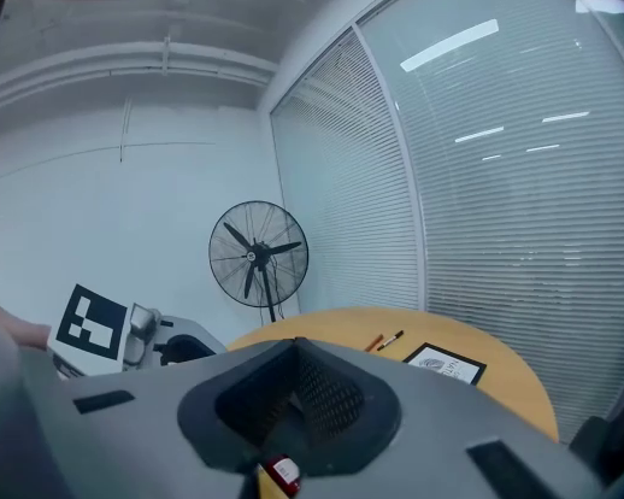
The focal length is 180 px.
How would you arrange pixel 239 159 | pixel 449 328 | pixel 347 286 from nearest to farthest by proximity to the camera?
pixel 449 328
pixel 347 286
pixel 239 159

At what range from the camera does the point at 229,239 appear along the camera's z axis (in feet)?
4.10

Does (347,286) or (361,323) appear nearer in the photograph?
(361,323)

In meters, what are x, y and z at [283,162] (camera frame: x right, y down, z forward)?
(-0.236, -0.759, 1.476)

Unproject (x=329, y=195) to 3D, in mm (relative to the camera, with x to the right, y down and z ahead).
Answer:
(116, -348, 1161)

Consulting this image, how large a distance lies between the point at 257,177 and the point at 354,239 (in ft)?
3.83

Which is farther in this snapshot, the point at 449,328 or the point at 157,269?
the point at 157,269

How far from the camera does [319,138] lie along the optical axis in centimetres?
112.0

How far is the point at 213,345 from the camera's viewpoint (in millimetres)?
188

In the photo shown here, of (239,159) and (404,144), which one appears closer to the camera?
(404,144)

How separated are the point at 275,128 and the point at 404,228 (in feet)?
4.72

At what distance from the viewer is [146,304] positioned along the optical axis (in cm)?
107.9

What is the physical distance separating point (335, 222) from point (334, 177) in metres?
0.28

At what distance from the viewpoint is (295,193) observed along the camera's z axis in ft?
4.68

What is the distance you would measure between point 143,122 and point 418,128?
2086 millimetres

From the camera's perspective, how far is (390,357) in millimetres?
490

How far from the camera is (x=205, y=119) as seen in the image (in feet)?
4.46

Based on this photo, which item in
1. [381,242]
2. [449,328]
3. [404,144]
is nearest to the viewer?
[449,328]

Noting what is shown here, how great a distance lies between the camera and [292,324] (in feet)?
2.59

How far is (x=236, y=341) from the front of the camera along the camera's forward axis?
26.43 inches

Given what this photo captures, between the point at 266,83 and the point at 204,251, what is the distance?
1.74m

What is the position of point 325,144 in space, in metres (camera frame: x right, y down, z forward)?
(0.100, -0.686, 1.095)

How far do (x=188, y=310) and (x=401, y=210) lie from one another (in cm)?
166.3
